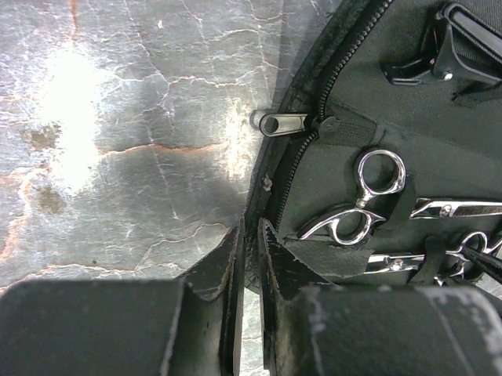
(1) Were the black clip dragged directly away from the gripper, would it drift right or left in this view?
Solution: Right.
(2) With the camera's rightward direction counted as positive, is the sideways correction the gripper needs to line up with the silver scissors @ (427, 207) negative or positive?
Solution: Positive.
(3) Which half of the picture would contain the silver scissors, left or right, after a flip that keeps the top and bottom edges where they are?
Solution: Left.
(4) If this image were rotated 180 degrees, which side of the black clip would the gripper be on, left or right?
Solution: Right.
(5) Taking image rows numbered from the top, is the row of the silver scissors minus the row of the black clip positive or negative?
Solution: Positive.
